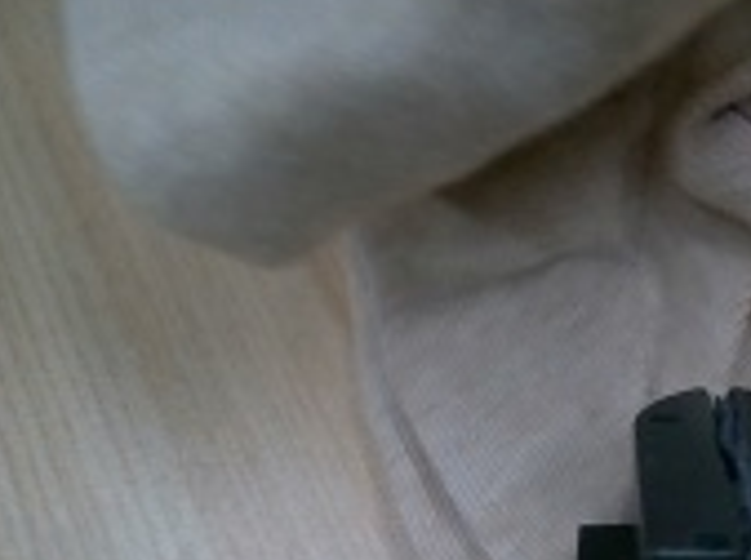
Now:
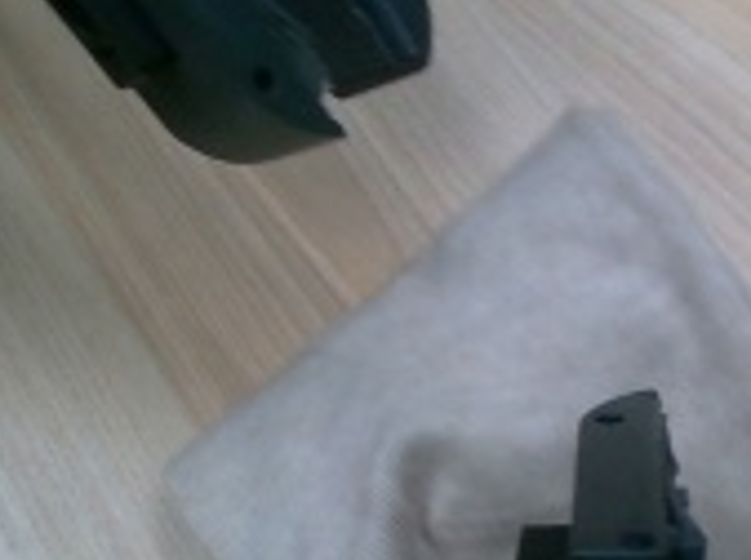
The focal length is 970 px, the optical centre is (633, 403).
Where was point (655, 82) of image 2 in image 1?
out of view
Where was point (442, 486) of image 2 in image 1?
out of view
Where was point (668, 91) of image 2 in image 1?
out of view
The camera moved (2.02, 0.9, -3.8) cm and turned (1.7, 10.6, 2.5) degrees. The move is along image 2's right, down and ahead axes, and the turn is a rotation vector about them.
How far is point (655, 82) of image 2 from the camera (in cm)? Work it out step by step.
Match in image 1: out of view, so can't triangulate
Depth ≈ 19.4 cm
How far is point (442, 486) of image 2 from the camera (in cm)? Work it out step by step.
Match in image 1: out of view, so can't triangulate
Depth ≈ 11.6 cm
